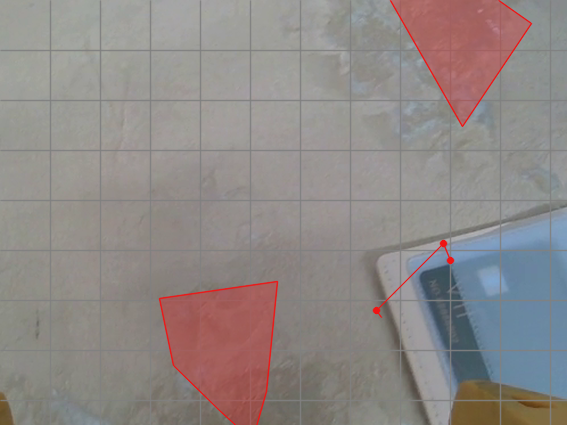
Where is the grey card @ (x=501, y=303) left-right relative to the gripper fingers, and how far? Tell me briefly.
It's 11.0 centimetres right.
